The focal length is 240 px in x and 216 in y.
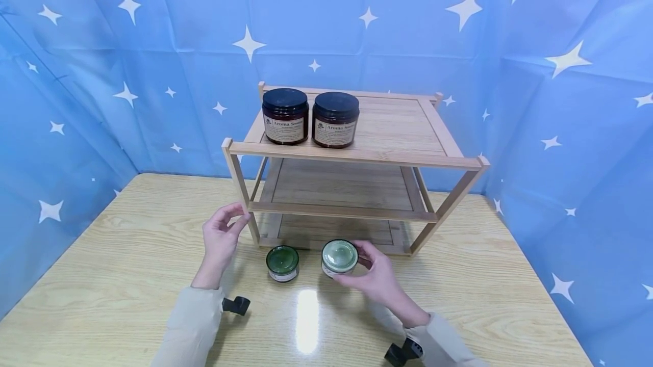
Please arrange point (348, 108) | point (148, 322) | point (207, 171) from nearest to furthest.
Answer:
point (348, 108), point (148, 322), point (207, 171)

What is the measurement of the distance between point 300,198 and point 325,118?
0.619ft

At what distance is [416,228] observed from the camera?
58.4 centimetres

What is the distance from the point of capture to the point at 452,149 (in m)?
0.339

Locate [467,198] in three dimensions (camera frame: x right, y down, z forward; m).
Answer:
(0.409, 0.047, 0.666)

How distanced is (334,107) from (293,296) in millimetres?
382

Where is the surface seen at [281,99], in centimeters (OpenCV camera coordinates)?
(-4.6, -11.3, 29.3)

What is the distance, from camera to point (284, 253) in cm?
45.1

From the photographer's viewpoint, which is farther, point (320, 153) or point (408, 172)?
point (408, 172)

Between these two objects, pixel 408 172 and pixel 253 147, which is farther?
pixel 408 172

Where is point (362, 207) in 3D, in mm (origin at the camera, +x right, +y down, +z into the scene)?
(78, 49, 435)

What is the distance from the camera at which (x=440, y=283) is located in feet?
1.587

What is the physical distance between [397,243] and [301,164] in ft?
0.946

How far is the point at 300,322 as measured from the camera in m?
0.421

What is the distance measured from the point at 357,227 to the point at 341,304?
0.193 m

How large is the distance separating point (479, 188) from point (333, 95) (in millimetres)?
561

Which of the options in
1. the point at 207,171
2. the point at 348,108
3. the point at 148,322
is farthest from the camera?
the point at 207,171

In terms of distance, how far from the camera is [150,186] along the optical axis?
2.108 ft

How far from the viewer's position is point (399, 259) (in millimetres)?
515

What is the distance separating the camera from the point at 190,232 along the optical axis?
549mm

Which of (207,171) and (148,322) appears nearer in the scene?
(148,322)

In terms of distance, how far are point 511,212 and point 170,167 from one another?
35.15 inches

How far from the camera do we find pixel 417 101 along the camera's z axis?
44.5 centimetres
